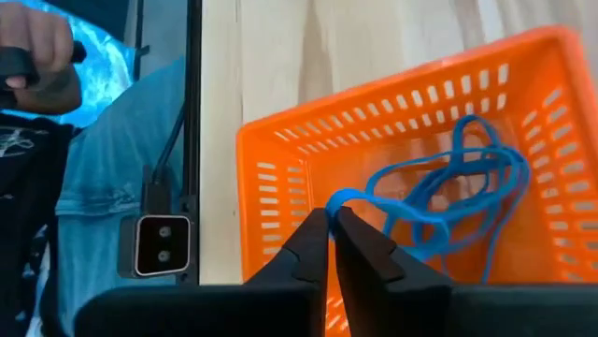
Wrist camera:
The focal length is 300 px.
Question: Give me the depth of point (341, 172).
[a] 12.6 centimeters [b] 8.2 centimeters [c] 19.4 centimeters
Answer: c

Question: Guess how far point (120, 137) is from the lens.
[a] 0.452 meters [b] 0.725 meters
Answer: a

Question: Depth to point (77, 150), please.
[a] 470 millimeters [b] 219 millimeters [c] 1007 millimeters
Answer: a

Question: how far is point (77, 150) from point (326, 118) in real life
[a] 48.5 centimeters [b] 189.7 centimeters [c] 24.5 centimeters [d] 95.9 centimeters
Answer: a

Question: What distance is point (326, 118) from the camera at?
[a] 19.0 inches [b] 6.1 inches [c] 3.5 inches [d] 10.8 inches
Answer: b

